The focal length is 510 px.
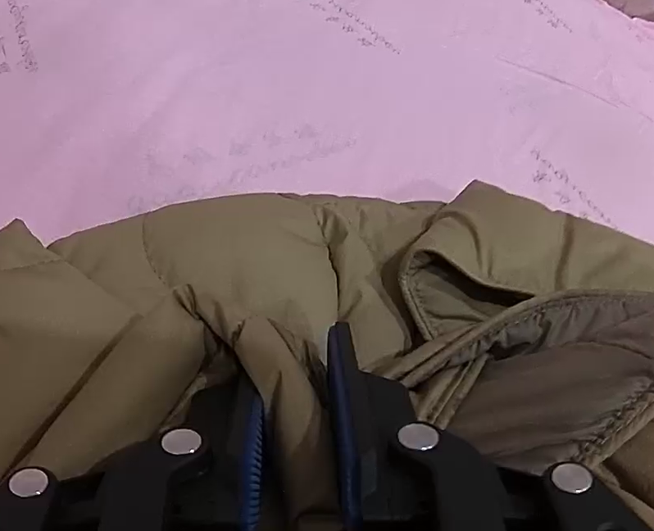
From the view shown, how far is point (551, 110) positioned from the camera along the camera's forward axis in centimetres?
33.3

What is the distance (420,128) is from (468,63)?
0.376 ft

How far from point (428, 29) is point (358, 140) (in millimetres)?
174

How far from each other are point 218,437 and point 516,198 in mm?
154

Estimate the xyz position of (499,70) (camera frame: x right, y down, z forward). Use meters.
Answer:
(0.135, -0.147, 0.351)

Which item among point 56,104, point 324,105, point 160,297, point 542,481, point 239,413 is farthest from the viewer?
point 324,105

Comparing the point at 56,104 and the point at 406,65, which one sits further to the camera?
the point at 406,65

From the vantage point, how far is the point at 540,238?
7.16 inches

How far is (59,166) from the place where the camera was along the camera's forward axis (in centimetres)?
18.5

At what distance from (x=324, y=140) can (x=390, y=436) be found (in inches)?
7.08

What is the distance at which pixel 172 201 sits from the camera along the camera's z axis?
7.52 inches

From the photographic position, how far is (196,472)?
0.252 ft

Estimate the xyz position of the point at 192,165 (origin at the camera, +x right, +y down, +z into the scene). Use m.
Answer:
(-0.057, -0.041, 0.204)

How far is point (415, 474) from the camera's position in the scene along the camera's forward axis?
0.256 ft

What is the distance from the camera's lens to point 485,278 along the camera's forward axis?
166 millimetres

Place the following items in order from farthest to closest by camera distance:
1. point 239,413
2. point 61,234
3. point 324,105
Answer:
point 324,105, point 61,234, point 239,413

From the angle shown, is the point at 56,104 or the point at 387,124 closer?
the point at 56,104

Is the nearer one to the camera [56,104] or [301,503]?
[301,503]

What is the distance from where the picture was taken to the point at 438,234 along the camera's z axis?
171 millimetres

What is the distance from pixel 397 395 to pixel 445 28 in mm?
350

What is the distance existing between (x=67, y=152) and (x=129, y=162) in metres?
0.03

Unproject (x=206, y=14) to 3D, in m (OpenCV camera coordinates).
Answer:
(-0.074, -0.155, 0.280)

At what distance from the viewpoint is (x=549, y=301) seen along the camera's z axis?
150mm
